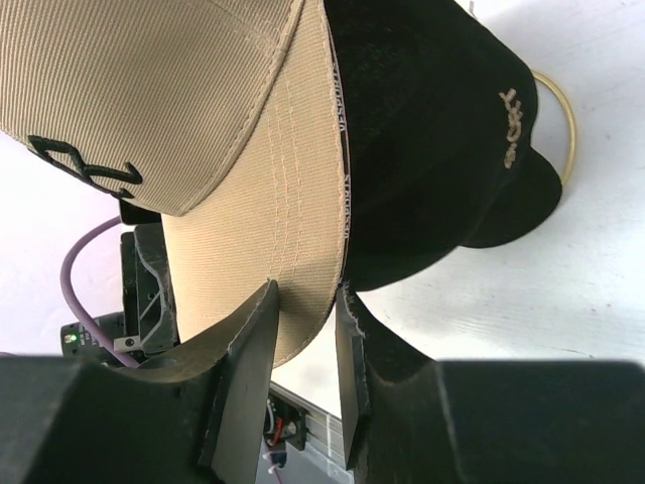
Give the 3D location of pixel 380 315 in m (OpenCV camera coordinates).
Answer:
(0.068, 0.079, 0.468)

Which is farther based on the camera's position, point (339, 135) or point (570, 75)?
point (570, 75)

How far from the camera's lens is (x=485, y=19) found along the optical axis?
342 millimetres

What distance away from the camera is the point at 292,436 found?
634 mm

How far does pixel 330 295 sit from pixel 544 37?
29.7 cm

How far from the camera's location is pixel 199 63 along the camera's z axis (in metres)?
0.127

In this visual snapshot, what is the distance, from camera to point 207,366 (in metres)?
0.071

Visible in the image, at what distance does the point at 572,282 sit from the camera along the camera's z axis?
297 mm

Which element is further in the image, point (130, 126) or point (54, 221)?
point (54, 221)

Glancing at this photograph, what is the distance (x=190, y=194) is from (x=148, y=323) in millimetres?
151

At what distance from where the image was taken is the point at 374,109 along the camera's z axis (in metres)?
0.165

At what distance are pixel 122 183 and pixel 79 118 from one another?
2.9 cm

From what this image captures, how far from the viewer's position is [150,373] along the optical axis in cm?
6.5

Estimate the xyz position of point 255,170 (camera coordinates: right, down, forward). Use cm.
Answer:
(-2.5, -2.8, 14.6)

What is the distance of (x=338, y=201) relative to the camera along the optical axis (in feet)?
0.420

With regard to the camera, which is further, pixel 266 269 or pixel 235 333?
pixel 266 269

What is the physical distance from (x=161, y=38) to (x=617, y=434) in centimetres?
13.8
